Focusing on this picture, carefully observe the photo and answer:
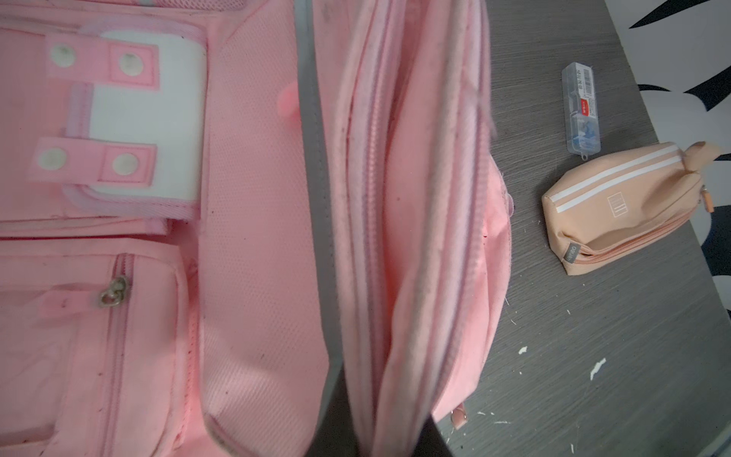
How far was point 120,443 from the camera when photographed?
136 millimetres

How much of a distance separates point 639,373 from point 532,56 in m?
0.42

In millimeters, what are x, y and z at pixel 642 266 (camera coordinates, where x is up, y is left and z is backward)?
(-64, -381, -363)

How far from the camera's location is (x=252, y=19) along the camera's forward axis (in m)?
0.16

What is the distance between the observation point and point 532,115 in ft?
1.15

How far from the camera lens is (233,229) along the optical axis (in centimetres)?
14.3

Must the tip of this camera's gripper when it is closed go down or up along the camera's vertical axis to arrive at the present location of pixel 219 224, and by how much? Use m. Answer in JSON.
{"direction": "up", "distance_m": 0.048}

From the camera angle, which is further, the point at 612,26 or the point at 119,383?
the point at 612,26

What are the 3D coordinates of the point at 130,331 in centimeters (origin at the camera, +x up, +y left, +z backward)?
(-6.0, 14.0, -14.6)

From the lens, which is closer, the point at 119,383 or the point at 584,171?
the point at 119,383

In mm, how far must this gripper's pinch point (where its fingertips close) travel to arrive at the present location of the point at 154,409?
143

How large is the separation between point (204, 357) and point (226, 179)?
9.4 centimetres

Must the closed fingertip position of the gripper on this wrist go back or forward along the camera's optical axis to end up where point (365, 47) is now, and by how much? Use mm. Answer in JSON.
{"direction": "back", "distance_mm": 29}

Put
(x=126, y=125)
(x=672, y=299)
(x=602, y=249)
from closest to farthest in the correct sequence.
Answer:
(x=126, y=125) → (x=602, y=249) → (x=672, y=299)

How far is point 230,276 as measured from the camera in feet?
0.46

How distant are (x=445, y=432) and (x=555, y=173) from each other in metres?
0.32

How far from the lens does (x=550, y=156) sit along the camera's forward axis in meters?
0.35

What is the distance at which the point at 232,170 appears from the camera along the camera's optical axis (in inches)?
5.91

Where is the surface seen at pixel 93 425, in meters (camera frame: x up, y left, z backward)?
(-0.101, 0.147, -0.133)

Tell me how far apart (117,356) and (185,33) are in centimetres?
19.7

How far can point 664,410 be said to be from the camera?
33.1 centimetres

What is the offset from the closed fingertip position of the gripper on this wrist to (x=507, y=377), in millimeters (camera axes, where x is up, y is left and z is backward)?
(-111, -146, -186)

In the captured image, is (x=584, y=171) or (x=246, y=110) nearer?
(x=246, y=110)

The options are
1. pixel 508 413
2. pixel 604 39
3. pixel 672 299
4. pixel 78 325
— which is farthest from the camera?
pixel 604 39

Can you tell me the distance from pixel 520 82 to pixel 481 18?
14.03 inches

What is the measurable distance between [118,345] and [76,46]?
0.17 meters

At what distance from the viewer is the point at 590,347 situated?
316 mm
